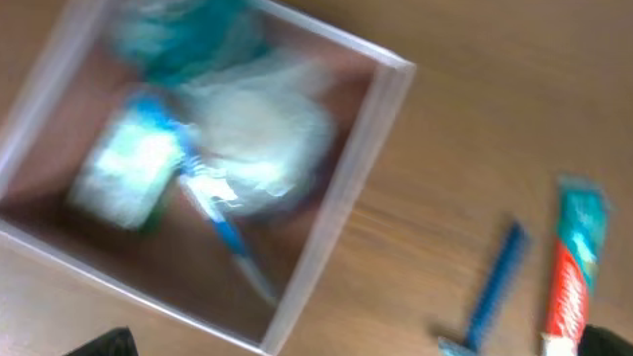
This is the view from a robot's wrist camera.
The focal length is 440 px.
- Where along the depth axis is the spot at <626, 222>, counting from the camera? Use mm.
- Maybe 327 mm.
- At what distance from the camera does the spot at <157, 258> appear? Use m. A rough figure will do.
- I'd estimate 0.34 m.
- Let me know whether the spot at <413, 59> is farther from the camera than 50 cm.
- No
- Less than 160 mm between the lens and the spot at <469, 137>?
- No
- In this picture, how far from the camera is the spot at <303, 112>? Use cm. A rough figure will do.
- The camera is 25 cm from the spot at <303, 112>.
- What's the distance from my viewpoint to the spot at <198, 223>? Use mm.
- Around 348 mm.
